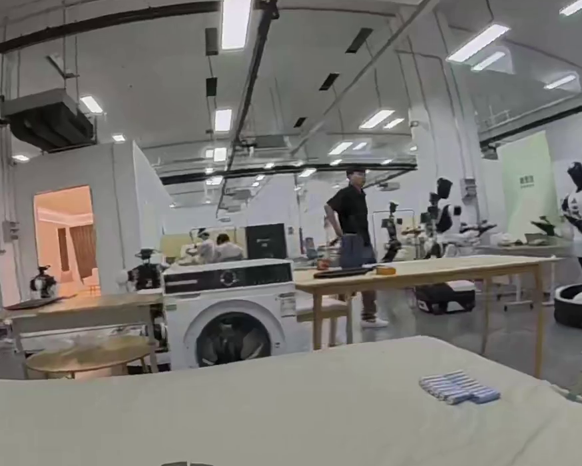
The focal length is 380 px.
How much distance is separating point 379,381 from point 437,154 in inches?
259.54

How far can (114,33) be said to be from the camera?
20.062 feet

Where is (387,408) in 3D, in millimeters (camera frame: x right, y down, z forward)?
(221, 356, 743)

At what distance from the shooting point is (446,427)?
63.7 centimetres

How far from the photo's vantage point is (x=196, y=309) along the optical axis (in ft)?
5.193

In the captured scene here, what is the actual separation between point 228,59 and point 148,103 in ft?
7.741

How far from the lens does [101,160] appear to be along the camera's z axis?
6.127 meters

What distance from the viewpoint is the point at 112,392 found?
881 mm

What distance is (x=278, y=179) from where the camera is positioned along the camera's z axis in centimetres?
890.2

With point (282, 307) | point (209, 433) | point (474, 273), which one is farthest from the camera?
point (474, 273)

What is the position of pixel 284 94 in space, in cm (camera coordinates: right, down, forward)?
(-2.5, -362.1, 969.2)

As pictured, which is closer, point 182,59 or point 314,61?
point 182,59

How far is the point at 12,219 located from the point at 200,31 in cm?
509.5

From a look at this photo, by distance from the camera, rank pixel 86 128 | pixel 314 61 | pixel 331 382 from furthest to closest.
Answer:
pixel 314 61, pixel 86 128, pixel 331 382

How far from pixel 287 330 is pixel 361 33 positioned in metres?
7.783

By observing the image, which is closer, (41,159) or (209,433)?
(209,433)

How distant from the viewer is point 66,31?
11.821 ft

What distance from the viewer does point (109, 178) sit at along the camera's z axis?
6146 millimetres

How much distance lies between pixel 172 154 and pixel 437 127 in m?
5.974

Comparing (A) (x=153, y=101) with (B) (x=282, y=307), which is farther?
(A) (x=153, y=101)

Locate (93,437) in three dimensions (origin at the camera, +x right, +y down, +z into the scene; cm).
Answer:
(-38.7, 41.2, 61.2)

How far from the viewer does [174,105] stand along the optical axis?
29.624 ft

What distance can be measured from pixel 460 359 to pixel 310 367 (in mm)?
449
